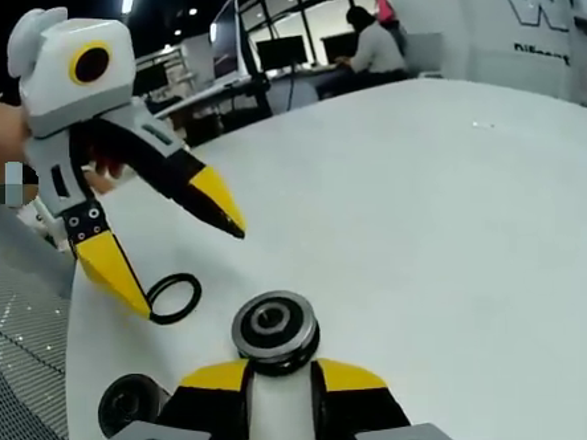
Distance, the spot at (486,361) to the spot at (502,150)?
a: 15.1 centimetres b: 29.7 centimetres
b
What's the 3D distance the spot at (404,1) to the spot at (330,76)?
a: 100.4 centimetres b: 182.0 centimetres c: 329.9 centimetres d: 597.9 centimetres
a
Please report the distance between the lens and the spot at (330,76).
a: 329.1 centimetres b: 116.7 centimetres c: 552.5 centimetres d: 196.0 centimetres
d
Is the camera closer to the spot at (439,395) than to the spot at (404,1)?
a: Yes b: No
a
